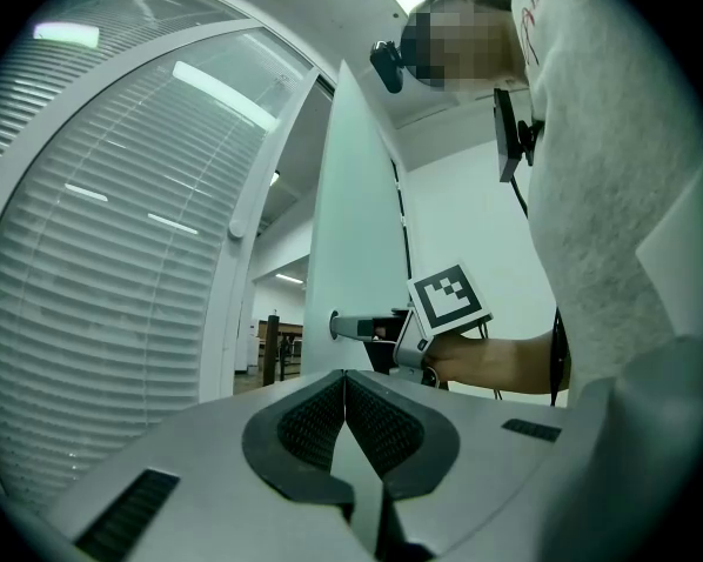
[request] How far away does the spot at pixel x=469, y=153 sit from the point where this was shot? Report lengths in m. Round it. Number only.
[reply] 1.24
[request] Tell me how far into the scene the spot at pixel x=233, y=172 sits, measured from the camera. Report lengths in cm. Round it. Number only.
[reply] 27
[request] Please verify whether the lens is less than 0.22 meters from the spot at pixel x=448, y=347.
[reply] yes
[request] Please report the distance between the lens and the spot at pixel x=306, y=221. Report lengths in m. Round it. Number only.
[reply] 2.96
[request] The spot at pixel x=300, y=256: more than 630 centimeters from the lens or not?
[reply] no
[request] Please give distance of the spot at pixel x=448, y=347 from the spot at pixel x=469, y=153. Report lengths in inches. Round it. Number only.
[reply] 74
